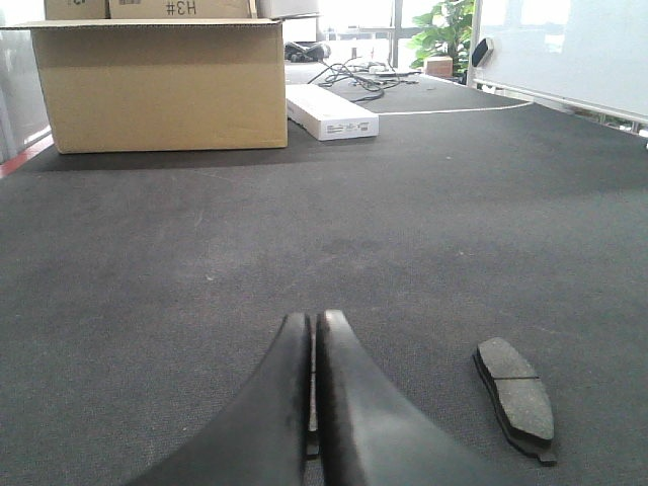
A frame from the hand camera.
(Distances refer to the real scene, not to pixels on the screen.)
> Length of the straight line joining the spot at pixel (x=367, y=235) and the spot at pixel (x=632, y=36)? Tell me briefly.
Best guess: 96 cm.
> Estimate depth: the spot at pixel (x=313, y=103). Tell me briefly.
Roughly 128 cm from the viewpoint.
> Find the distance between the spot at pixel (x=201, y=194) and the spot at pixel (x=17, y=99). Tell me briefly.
Straight line: 63 cm.
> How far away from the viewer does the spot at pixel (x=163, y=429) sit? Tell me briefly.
33 cm.
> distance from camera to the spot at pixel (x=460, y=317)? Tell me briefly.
Looks like 45 cm.
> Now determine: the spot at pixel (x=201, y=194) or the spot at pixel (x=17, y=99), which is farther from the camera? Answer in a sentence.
The spot at pixel (x=17, y=99) is the more distant one.
